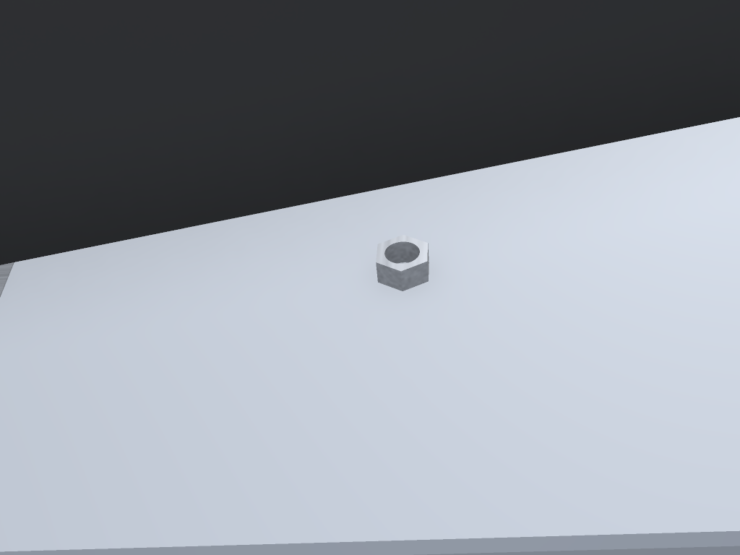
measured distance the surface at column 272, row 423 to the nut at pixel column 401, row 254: 6 cm
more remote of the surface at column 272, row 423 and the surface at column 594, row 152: The surface at column 594, row 152
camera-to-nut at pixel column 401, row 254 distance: 27 cm
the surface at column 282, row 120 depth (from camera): 28 cm
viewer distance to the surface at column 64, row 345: 26 cm
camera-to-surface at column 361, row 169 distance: 29 cm
